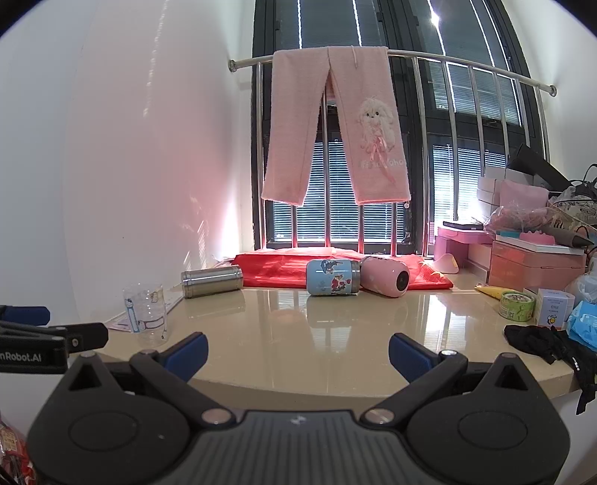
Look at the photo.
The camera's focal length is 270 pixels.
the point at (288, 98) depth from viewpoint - 87.7 centimeters
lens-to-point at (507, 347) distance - 32.1 centimeters
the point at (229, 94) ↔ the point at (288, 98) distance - 28.2 centimeters
